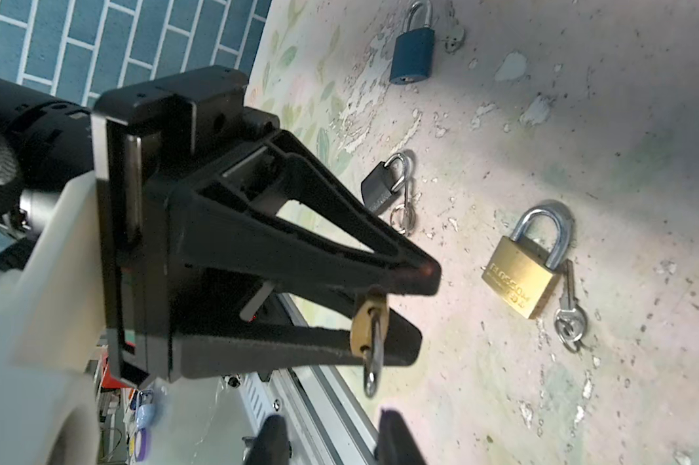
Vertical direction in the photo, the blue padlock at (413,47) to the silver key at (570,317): down.
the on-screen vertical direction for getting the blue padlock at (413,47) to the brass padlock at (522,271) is down
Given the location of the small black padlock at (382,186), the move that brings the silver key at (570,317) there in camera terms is 0.074 m to the left, 0.057 m up and 0.127 m forward.
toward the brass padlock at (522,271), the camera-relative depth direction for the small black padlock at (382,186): closer
